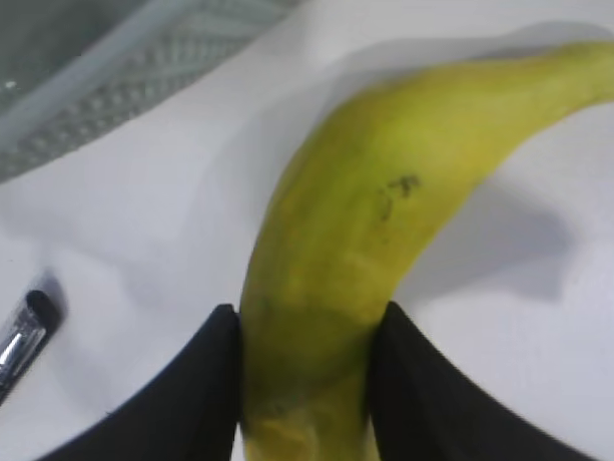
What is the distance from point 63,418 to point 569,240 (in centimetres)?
16.5

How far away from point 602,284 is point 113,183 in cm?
13.1

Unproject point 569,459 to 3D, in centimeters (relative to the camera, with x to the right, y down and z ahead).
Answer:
(3.2, 2.8, 6.1)

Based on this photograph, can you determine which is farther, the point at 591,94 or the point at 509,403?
the point at 509,403

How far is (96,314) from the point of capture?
155 millimetres

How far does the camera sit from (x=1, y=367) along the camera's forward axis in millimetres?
161

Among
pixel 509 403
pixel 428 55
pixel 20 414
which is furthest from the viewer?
pixel 20 414

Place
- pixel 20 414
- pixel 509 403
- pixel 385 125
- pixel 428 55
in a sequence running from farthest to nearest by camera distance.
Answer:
pixel 20 414 > pixel 509 403 > pixel 428 55 > pixel 385 125

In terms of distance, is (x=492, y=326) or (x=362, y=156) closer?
(x=362, y=156)

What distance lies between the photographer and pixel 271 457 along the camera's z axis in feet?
0.342

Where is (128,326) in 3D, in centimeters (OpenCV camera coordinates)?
(-5.5, 2.9, 15.4)

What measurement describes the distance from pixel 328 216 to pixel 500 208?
5.2cm

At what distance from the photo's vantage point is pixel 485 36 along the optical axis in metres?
0.110

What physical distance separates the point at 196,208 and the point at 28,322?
0.067 metres

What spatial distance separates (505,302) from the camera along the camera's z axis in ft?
0.414

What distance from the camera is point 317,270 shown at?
0.302 feet

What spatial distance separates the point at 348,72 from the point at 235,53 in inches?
1.11

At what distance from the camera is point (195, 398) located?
0.078 metres

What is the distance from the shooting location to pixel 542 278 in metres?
0.123

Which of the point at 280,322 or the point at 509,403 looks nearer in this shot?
the point at 280,322

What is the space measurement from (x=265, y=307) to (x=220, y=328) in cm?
1.2

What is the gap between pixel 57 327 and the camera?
6.23 inches

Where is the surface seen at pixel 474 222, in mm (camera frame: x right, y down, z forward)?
(41, -2, 122)
